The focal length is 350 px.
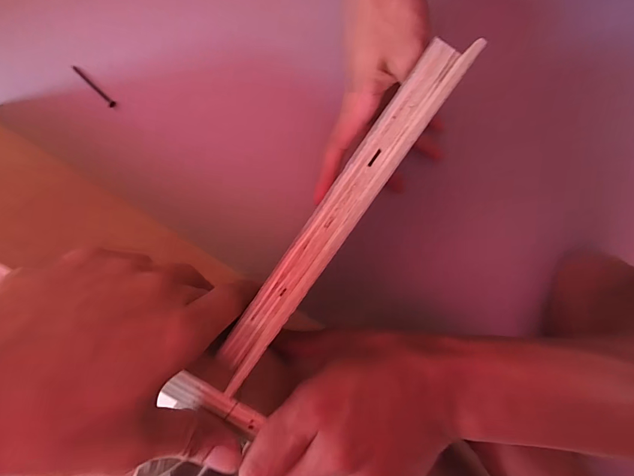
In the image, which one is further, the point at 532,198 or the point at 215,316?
the point at 532,198

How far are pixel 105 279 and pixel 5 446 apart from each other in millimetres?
68

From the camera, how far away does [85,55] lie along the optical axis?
1.059ft

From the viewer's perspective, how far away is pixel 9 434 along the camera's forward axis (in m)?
0.122

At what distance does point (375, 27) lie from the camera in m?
0.247

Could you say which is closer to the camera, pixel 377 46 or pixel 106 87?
pixel 377 46

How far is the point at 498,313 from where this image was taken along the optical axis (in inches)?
17.11

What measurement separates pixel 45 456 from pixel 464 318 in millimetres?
456

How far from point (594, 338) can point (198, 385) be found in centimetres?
36.4

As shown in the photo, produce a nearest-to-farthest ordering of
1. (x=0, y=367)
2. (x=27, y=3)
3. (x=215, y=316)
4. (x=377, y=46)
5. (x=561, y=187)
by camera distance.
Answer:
(x=0, y=367), (x=215, y=316), (x=377, y=46), (x=27, y=3), (x=561, y=187)

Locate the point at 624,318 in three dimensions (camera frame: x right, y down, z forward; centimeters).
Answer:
(26.7, 7.0, 30.5)

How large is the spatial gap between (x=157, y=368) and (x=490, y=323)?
40.8 centimetres

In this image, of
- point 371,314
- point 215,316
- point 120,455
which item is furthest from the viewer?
point 371,314

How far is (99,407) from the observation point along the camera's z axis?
5.48 inches

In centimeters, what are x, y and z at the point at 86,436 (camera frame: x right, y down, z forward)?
(-9.0, 7.8, 13.8)

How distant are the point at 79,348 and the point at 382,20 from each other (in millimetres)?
260

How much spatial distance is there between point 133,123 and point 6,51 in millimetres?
118

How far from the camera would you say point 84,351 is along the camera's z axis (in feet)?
0.450

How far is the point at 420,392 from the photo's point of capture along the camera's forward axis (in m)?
0.199

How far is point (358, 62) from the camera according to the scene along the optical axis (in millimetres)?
260

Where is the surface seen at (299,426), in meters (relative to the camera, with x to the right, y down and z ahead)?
(-0.009, 0.098, 0.183)

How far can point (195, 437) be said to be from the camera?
17.5 cm

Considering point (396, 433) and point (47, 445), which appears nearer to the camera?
point (47, 445)
